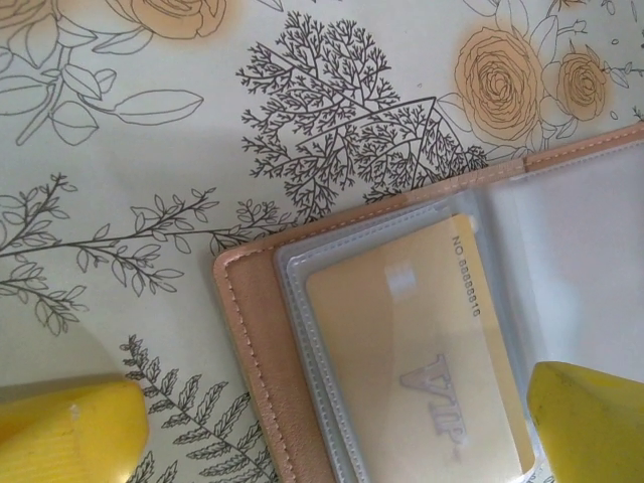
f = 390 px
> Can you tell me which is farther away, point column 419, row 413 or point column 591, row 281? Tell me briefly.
It would be point column 591, row 281.
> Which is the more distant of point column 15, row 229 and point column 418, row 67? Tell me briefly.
The farther one is point column 418, row 67.
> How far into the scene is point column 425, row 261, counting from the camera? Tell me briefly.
It's 11.3cm away.
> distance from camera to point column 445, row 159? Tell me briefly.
That's 12.6cm.
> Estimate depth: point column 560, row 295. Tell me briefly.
That's 12.9cm.
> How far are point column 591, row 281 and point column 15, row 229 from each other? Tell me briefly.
It's about 16.7cm.
